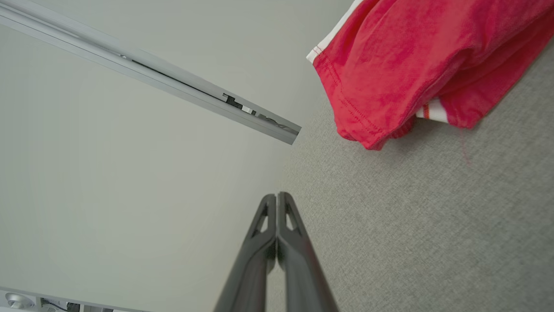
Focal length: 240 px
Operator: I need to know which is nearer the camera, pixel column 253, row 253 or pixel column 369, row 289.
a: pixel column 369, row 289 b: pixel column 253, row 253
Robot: b
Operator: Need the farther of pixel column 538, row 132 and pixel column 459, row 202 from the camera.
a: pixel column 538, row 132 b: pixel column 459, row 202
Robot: b
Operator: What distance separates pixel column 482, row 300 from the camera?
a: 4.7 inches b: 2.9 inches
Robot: a
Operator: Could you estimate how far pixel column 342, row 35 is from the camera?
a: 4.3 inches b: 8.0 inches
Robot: b
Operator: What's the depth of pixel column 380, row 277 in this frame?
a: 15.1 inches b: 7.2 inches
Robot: b
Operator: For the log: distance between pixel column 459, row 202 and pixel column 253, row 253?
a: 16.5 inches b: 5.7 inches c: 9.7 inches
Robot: b
